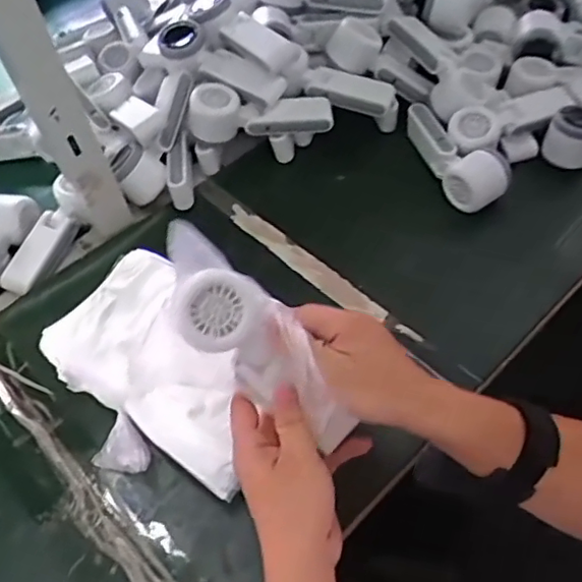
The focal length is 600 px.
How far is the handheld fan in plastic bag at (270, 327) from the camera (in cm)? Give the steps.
Opposite edges: (166, 251), (358, 423)
Real size ~ 18.0 cm
Size in pixels = sqrt((358 - 166)**2 + (423 - 251)**2) = 258 px
Depth = focal length * real size / size in pixels = 600 * 18.0 / 258 = 41.9 cm
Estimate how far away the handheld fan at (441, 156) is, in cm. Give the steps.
Opposite edges: (406, 123), (508, 188)
Real size ~ 14.0 cm
Size in pixels = sqrt((508 - 406)**2 + (188 - 123)**2) = 121 px
Depth = focal length * real size / size in pixels = 600 * 14.0 / 121 = 69.4 cm
